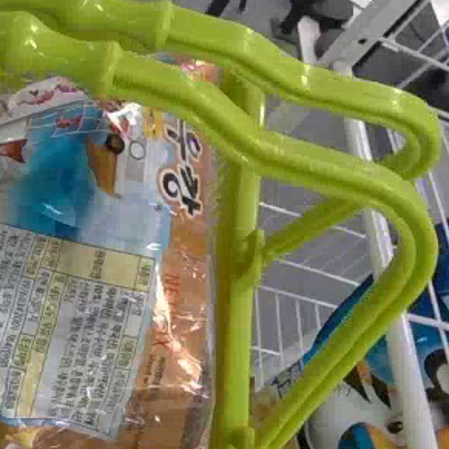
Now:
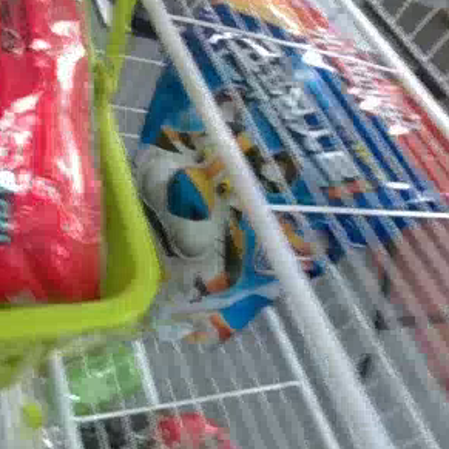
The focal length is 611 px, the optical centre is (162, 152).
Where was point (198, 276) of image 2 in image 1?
out of view
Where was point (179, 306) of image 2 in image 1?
out of view
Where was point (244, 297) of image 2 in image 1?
out of view
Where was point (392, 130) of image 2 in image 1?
out of view
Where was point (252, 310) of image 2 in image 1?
out of view
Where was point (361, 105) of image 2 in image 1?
out of view
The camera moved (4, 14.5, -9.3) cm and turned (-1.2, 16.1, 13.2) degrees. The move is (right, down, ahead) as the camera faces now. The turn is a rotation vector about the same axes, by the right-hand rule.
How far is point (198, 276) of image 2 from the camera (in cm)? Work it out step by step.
Match in image 1: out of view, so can't triangulate
Estimated depth ≈ 51.8 cm
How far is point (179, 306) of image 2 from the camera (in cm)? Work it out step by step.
Match in image 1: out of view, so can't triangulate
Estimated depth ≈ 53.1 cm
